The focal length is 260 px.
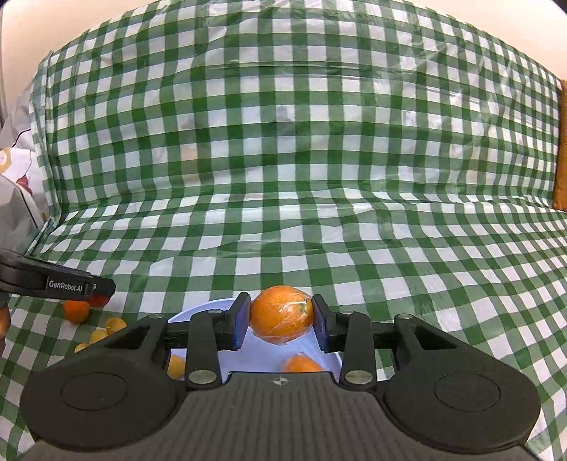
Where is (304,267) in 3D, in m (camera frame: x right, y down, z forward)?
(0.029, 0.040, 0.341)

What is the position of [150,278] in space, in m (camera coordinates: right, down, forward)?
(-0.178, 0.056, 0.326)

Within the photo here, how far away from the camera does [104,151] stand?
1.425ft

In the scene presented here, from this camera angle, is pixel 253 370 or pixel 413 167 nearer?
pixel 253 370

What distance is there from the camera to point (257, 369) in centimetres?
23.3

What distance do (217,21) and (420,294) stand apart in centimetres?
55.3

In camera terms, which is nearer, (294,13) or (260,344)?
(260,344)

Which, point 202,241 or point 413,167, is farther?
point 413,167

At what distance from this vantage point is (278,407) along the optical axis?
0.154ft

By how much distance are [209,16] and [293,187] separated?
0.38m

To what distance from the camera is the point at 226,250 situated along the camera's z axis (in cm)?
36.7

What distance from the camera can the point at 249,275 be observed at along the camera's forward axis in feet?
1.09

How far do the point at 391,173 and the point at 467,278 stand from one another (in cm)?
26.9

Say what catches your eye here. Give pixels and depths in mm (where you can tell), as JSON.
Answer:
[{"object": "wrapped orange", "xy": [282, 316], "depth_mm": 120}, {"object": "plate", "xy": [206, 309]}]

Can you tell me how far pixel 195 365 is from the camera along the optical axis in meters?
0.06

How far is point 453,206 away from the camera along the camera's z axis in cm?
43.7

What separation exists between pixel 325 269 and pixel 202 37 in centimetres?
45.4

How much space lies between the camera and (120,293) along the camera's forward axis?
304 millimetres
